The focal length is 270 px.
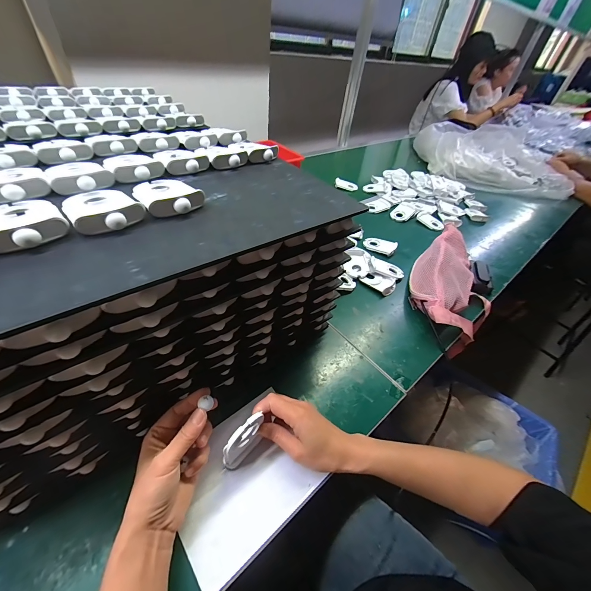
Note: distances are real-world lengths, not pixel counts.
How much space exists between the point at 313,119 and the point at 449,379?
1.333 meters

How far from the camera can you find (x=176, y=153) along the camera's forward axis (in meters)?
0.377

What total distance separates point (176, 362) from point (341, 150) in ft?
4.424

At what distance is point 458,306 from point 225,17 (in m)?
1.316

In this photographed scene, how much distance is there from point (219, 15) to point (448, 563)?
5.440 feet

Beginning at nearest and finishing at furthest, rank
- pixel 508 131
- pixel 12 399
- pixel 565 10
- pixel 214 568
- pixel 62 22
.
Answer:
pixel 12 399
pixel 214 568
pixel 62 22
pixel 508 131
pixel 565 10

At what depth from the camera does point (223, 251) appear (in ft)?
0.809

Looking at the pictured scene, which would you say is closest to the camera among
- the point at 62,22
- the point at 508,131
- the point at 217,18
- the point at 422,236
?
the point at 422,236

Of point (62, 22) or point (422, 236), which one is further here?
point (62, 22)

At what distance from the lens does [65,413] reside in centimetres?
25.4

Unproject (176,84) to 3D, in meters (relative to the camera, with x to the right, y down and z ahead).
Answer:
(-0.505, -0.900, 1.142)

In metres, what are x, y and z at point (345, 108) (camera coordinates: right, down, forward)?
(0.221, -0.831, 1.194)

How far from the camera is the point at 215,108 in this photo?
1.243m

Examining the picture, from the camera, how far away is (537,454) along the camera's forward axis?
885 millimetres

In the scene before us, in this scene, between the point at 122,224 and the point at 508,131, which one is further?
the point at 508,131

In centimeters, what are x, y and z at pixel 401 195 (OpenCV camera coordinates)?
(37.4, -35.4, 94.7)

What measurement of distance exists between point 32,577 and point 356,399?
0.393m

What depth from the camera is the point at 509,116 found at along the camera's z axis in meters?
1.587

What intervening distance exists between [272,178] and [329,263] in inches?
5.67

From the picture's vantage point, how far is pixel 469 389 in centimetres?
103.7

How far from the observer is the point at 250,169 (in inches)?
15.62

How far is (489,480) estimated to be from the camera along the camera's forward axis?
0.990 feet

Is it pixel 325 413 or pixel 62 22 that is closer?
pixel 325 413
